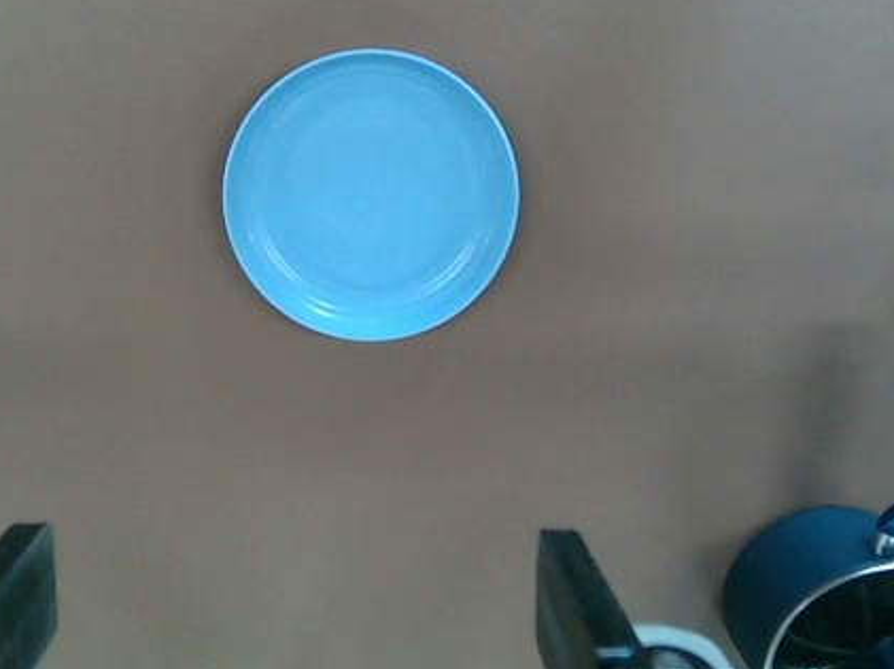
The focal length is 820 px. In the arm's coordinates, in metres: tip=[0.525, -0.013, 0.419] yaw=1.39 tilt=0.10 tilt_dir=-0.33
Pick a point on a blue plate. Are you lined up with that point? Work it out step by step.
Blue plate: pixel (368, 170)
Going straight down, the gripper lands at: (344, 206)
Offset right in the picture ≈ 0.016 m
Offset up in the picture ≈ 0.024 m
Picture right, in the arm's axes = (cos(yaw), sin(yaw)) = (cos(1.39), sin(1.39)) = (0.180, 0.984)
Picture up, in the arm's axes = (-sin(yaw), cos(yaw)) = (-0.984, 0.180)
Move = offset right × picture right + offset up × picture up = 0.016 × (0.180, 0.984) + 0.024 × (-0.984, 0.180) = (-0.021, 0.020) m
New position = tip + move = (0.525, -0.013) + (-0.021, 0.020) = (0.504, 0.007) m
Distance to move = √((-0.021)² + 0.020²) = 0.029 m
Lined up (within 0.02 m)? 0.029 ≥ 0.02, so no
